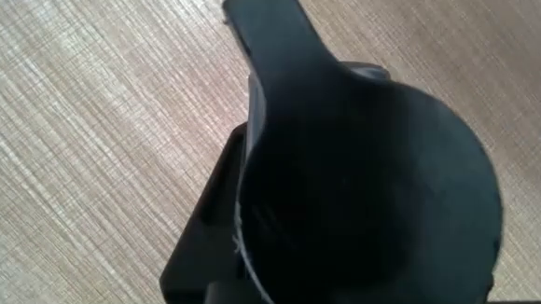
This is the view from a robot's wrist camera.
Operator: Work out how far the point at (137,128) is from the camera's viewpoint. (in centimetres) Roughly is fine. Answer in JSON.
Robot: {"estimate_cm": 17}
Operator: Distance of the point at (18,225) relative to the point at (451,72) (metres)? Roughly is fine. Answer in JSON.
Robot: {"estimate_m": 0.26}
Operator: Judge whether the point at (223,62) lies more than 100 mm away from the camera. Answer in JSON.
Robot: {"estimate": true}
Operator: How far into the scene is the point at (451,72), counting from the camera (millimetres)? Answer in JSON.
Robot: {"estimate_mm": 186}
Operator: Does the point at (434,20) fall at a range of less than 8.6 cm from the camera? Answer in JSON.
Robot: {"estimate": false}
